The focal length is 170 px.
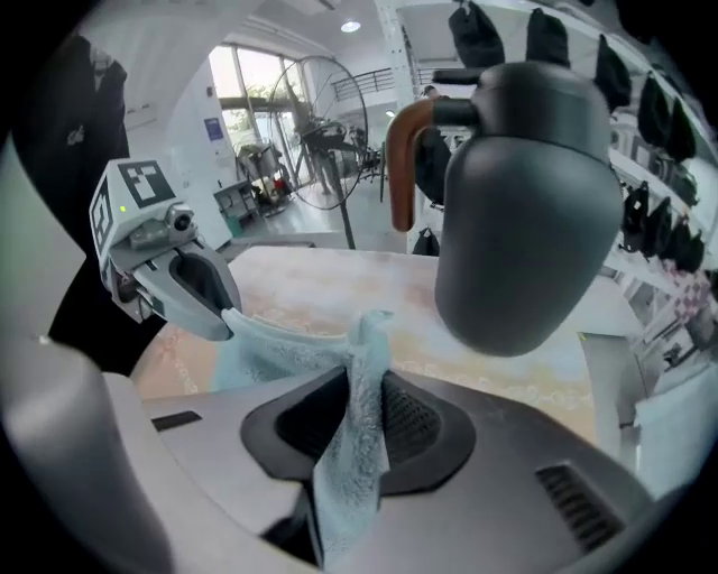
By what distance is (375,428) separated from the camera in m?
0.088

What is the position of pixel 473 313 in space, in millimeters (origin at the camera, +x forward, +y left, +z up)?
(121, -91, -23)

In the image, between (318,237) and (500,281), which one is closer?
(500,281)

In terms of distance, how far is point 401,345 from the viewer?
0.166 meters

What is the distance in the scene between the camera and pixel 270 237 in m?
2.067

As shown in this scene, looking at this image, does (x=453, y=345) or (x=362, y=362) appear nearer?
(x=362, y=362)

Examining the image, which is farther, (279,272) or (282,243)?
(282,243)

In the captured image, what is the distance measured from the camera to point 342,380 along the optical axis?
94mm

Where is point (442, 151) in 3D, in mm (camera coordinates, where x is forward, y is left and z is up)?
(356, -214, 353)

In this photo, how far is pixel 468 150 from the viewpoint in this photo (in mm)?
81

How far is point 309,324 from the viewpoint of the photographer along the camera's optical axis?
0.206m

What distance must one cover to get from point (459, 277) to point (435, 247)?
1.794ft

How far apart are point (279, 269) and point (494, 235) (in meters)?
0.341

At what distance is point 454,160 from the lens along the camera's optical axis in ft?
0.305

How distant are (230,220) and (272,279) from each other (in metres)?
3.182

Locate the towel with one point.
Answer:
(357, 448)

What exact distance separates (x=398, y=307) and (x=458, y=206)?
5.19 inches

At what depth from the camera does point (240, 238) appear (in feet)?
7.837
